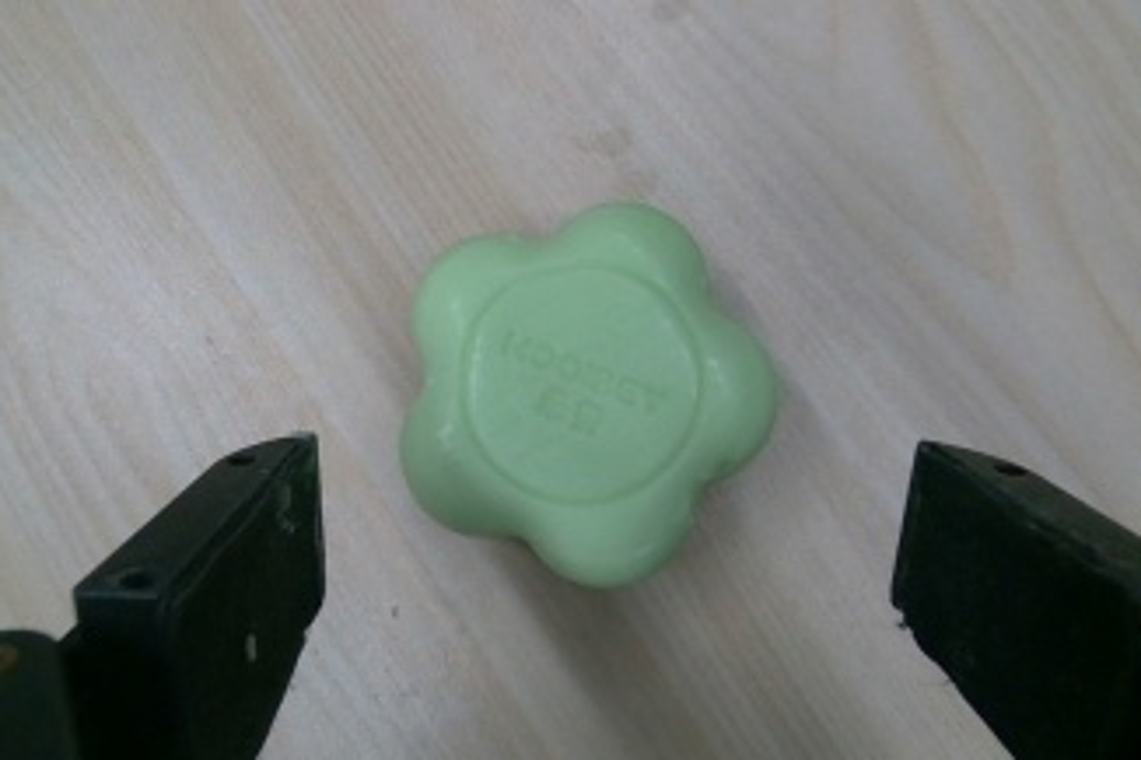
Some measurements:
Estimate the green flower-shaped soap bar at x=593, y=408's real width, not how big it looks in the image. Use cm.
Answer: About 5.5 cm, judging by the image.
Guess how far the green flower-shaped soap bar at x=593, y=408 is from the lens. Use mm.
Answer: 119 mm from the camera.
